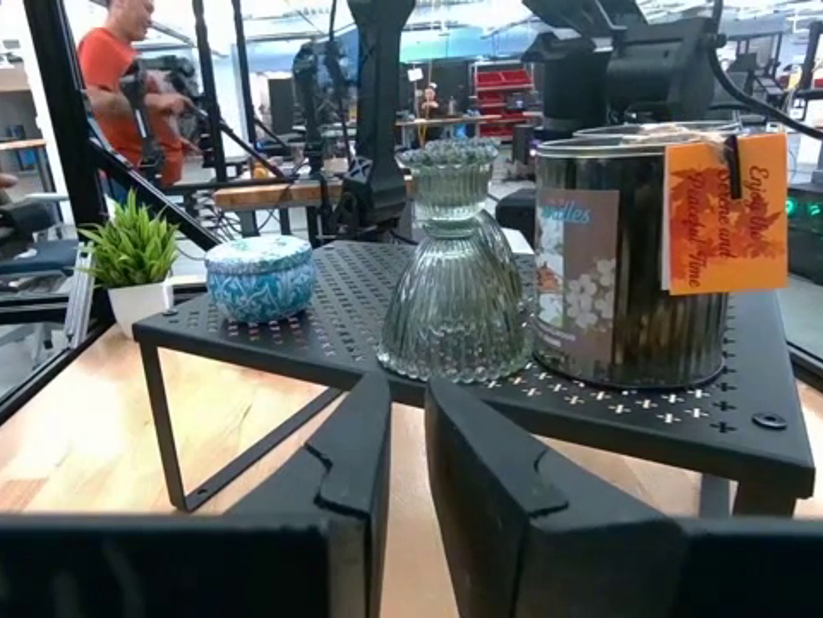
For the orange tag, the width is 3.8 cm.
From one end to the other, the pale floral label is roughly 6.5 cm.
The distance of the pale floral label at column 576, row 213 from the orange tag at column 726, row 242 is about 4.8 cm.
